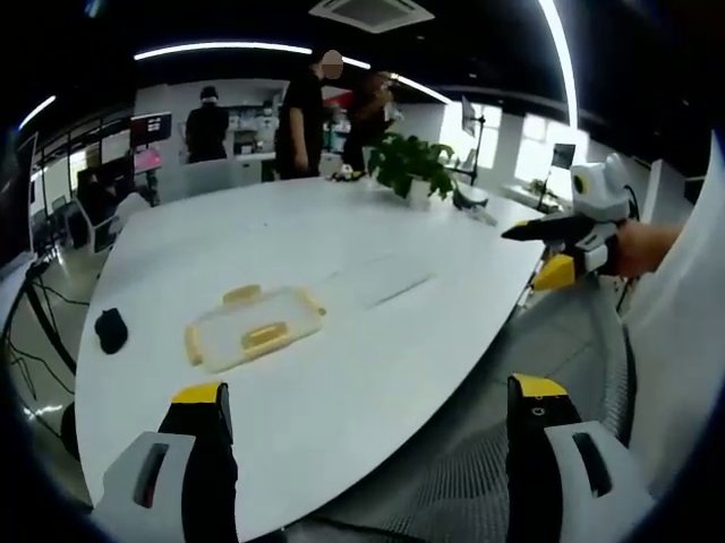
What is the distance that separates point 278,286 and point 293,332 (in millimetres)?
112

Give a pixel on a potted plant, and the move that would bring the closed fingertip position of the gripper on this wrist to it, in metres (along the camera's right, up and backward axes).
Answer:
[408,163], offset (0.145, 0.443, -0.669)

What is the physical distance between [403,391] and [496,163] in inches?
232.63

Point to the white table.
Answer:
(334, 230)

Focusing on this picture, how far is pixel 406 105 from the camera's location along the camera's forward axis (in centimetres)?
548.8

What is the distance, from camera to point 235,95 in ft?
10.029

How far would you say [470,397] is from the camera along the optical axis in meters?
0.251

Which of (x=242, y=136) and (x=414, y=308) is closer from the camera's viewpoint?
(x=414, y=308)

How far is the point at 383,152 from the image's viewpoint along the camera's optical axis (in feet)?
2.716

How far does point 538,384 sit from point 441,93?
664.4cm

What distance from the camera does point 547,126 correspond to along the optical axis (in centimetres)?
349.7

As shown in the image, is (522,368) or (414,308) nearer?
(522,368)

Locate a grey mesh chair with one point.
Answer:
(475,476)

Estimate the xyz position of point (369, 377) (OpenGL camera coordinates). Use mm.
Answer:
(1, -121, -260)

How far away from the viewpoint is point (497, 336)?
35.5cm

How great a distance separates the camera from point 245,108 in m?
3.335

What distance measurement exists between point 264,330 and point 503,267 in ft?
1.836

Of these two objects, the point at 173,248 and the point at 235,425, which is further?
the point at 173,248

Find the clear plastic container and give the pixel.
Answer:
(255, 325)

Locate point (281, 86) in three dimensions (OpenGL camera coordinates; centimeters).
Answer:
(-174.8, 373.9, -350.7)

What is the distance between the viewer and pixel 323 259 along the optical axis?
479 mm

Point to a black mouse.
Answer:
[110,330]
